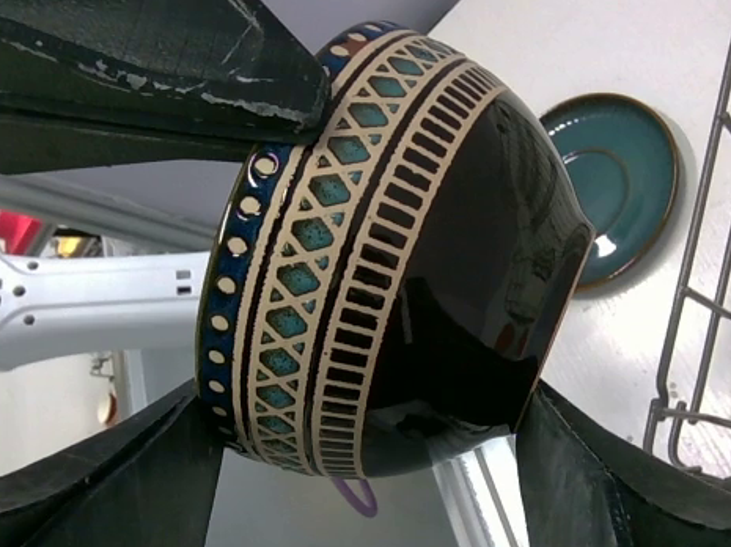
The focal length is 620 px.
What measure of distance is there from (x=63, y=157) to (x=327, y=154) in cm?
6.1

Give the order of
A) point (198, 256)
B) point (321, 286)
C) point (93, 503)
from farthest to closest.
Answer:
point (198, 256), point (321, 286), point (93, 503)

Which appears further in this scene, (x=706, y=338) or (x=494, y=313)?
(x=706, y=338)

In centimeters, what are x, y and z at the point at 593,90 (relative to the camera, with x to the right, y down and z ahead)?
(16.4, -13.2, 44.4)

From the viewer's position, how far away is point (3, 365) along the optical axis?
365mm

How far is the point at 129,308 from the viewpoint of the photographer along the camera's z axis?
1.203ft

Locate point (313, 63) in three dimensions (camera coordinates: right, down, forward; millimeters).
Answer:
(-9, -36, 109)

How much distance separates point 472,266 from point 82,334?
317 millimetres

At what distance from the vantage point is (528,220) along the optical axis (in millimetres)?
116

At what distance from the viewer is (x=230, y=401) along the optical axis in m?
0.12

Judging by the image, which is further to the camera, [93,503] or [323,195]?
[323,195]

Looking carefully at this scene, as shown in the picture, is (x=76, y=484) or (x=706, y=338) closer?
(x=76, y=484)

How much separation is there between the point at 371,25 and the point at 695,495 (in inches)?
3.98

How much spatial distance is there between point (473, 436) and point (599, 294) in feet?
1.03

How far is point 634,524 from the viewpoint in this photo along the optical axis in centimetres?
6.8

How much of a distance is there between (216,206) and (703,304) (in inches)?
22.52

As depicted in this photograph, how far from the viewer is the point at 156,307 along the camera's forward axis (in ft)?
1.21

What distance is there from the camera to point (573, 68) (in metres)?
0.46

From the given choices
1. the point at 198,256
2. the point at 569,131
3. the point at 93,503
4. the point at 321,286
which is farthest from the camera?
the point at 569,131

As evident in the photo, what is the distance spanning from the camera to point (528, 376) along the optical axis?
0.12 metres

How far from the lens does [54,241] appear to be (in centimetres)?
126.8

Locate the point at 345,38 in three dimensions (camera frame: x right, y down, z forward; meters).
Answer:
(-0.004, -0.044, 0.120)

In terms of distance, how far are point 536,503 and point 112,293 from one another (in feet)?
1.03
